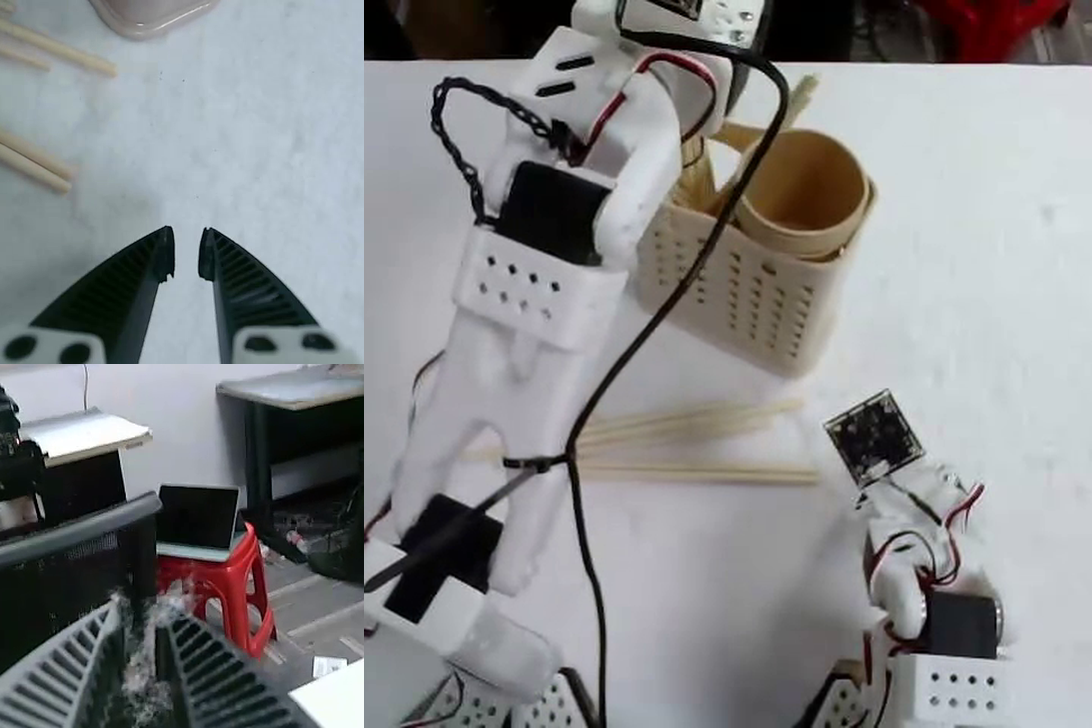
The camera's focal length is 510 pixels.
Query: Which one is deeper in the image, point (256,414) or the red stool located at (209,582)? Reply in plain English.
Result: Point (256,414) is further away.
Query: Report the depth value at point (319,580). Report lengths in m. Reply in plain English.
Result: Estimated at 1.90 m.
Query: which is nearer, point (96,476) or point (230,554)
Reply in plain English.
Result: That's point (230,554).
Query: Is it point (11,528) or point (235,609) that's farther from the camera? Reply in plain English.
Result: Probably point (235,609).
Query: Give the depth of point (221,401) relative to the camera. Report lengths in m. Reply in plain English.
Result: Its depth is about 2.13 m.
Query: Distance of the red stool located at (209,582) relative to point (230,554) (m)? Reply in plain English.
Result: They're about 0.10 m apart.
